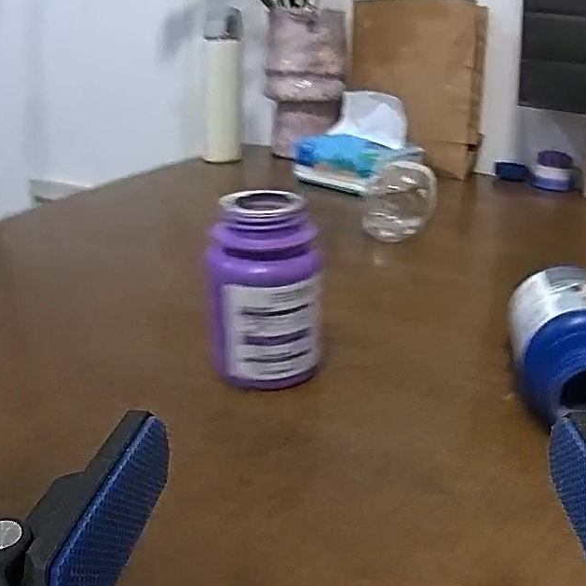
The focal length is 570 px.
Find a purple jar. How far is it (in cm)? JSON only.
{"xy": [262, 254], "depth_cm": 28.1}
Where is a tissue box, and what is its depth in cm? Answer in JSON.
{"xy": [339, 162], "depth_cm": 69.1}
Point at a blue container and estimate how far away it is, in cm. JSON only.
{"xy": [566, 326], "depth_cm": 26.9}
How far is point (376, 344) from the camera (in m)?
0.362
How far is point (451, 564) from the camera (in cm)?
19.9
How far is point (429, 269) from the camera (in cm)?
48.1
